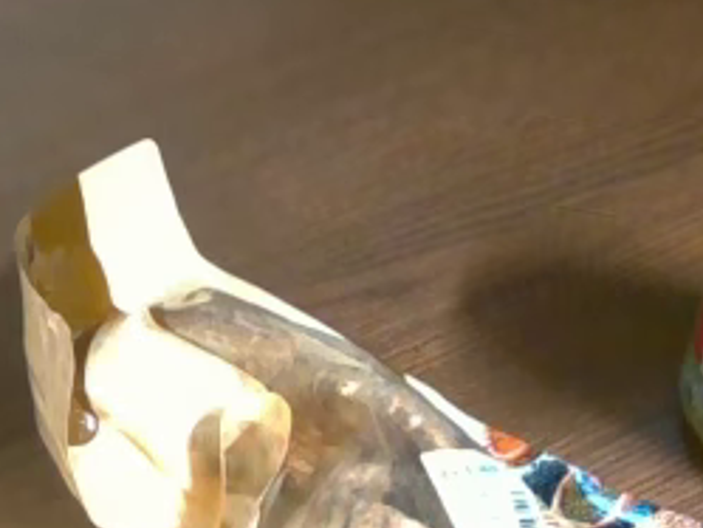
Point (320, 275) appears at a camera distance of 31.6 centimeters.
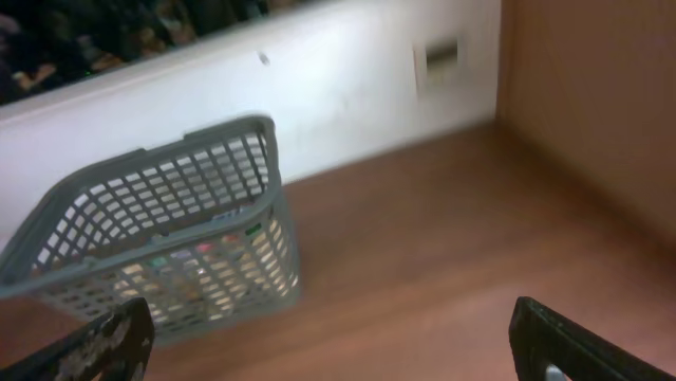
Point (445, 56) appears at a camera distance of 83.1 centimeters.
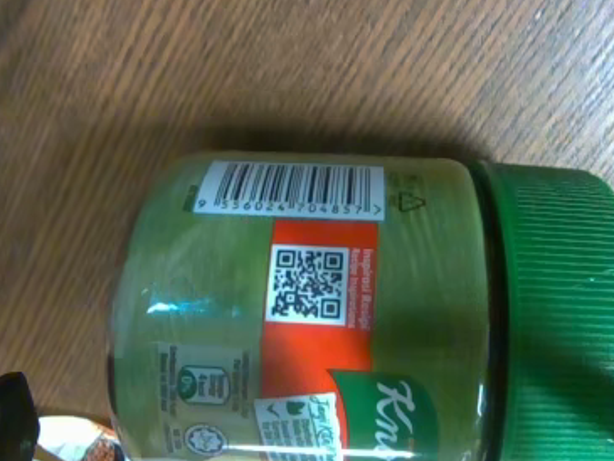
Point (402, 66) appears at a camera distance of 12.6 centimeters.
